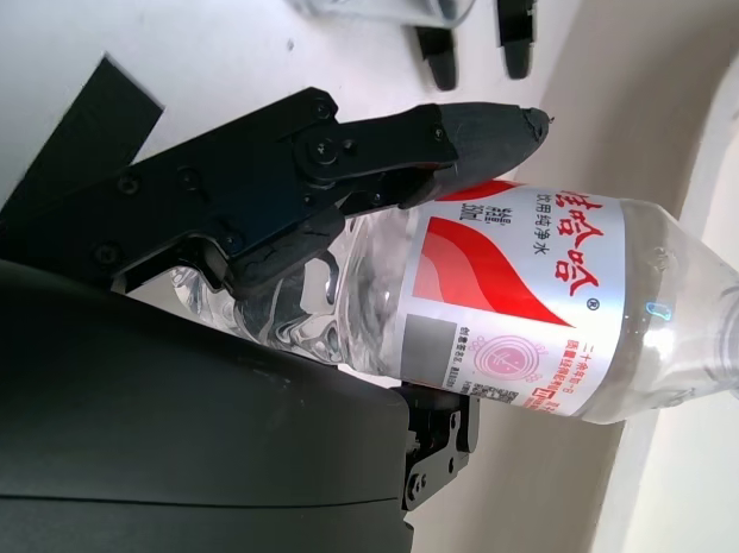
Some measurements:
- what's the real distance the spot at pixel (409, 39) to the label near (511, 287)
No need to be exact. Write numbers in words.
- Two hundred ninety-four millimetres.
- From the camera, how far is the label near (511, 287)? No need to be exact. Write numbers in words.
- Ninety-eight millimetres.
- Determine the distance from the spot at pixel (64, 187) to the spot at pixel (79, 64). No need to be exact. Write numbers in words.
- Forty-two millimetres.
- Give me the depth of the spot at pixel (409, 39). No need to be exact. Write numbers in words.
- Three hundred thirty-five millimetres.
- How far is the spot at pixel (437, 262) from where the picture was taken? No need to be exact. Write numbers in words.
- One hundred one millimetres.
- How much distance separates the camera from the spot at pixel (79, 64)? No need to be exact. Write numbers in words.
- One hundred fifty-eight millimetres.
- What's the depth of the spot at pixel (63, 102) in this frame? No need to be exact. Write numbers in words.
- One hundred fifty-eight millimetres.
